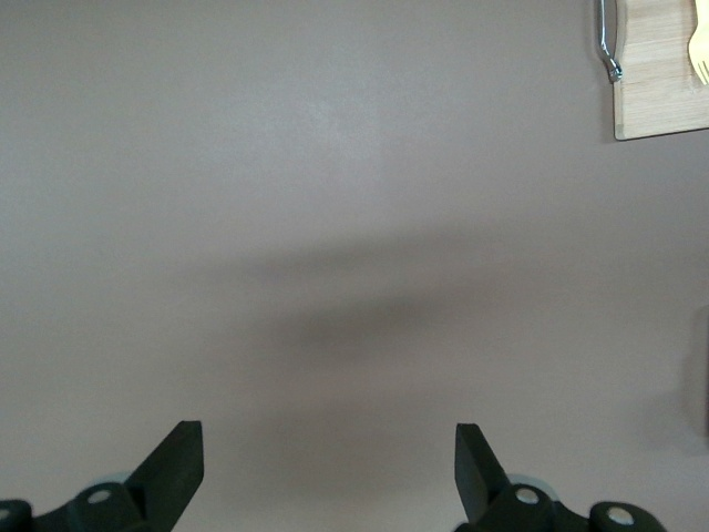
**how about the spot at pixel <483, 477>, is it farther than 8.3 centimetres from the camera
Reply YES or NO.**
YES

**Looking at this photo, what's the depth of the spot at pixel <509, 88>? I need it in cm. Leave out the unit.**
44.4

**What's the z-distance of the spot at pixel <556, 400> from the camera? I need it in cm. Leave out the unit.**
52.4

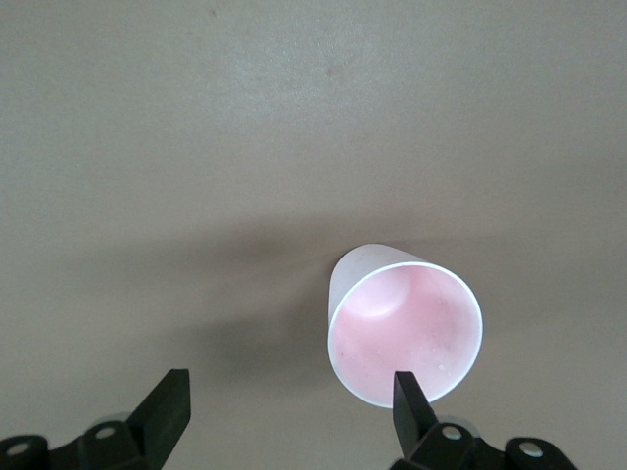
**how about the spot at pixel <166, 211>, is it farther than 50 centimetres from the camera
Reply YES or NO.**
NO

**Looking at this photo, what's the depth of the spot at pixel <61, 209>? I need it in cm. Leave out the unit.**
22.9

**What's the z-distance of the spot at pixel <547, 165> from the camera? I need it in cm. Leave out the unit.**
25.0

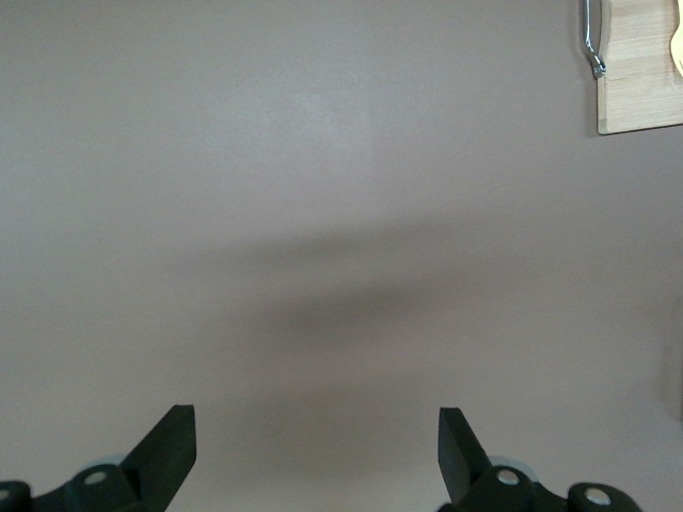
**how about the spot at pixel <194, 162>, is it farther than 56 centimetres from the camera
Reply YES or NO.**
NO

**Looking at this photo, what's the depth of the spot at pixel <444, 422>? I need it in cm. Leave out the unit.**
14.0

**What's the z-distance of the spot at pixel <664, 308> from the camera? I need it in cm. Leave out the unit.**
50.6

